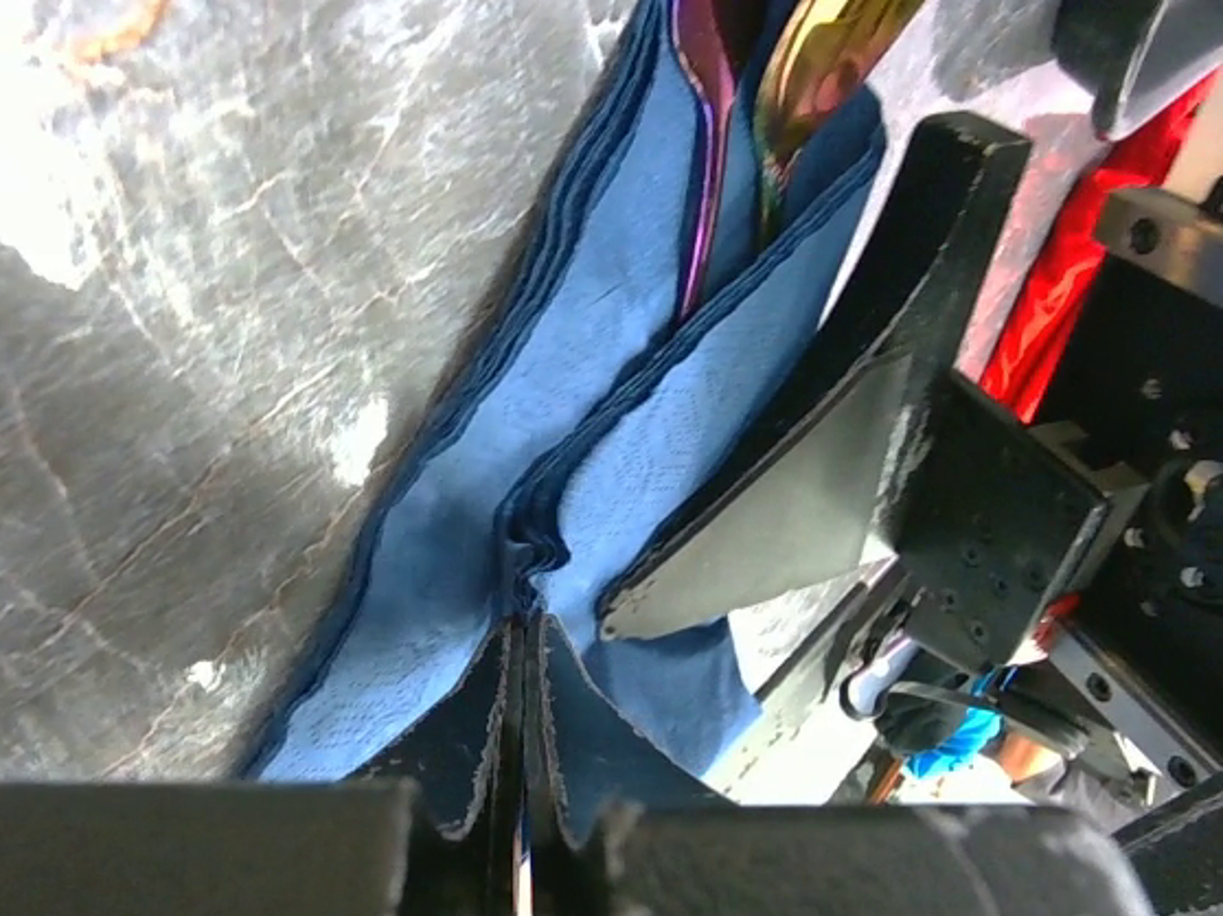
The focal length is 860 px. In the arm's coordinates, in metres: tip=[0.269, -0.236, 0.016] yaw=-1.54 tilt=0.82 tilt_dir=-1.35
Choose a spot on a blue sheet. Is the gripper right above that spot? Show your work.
Blue sheet: at (592, 415)
Going straight down, the gripper lands at: (480, 604)
Gap right in the image ~ 0.022 m
Gap up in the image ~ 0.033 m
Image right, in the arm's axes = (cos(yaw), sin(yaw)) = (cos(-1.54), sin(-1.54)) = (0.031, -1.000)
Image up, in the arm's axes = (-sin(yaw), cos(yaw)) = (1.000, 0.031)
Move = gap right * image right + gap up * image up = 0.022 * (0.031, -1.000) + 0.033 * (1.000, 0.031) = (0.034, -0.021) m
New position = tip + move = (0.269, -0.236) + (0.034, -0.021) = (0.303, -0.257) m
Distance to move = sqrt(0.034**2 + (-0.021)**2) = 0.040 m
Lined up (within 0.02 m)? 0.040 >= 0.02, so no
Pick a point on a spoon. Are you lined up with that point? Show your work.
Spoon: at (831, 44)
Going straight down, the gripper lands at: (480, 604)
Gap right in the image ~ 0.073 m
Gap up in the image ~ 0.080 m
Image right, in the arm's axes = (cos(yaw), sin(yaw)) = (cos(-1.54), sin(-1.54)) = (0.031, -1.000)
Image up, in the arm's axes = (-sin(yaw), cos(yaw)) = (1.000, 0.031)
Move = gap right * image right + gap up * image up = 0.073 * (0.031, -1.000) + 0.080 * (1.000, 0.031) = (0.082, -0.071) m
New position = tip + move = (0.269, -0.236) + (0.082, -0.071) = (0.351, -0.307) m
Distance to move = sqrt(0.082**2 + (-0.071)**2) = 0.108 m
Lined up (within 0.02 m)? 0.108 >= 0.02, so no
